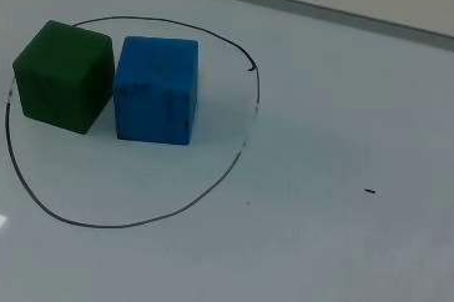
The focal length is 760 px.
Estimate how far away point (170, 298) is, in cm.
43.0
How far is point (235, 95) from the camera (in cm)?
54.0
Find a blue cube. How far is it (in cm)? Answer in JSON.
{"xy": [156, 73], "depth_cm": 47.8}
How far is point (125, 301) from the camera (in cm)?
43.0
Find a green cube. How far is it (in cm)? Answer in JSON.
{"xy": [65, 68], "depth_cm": 48.9}
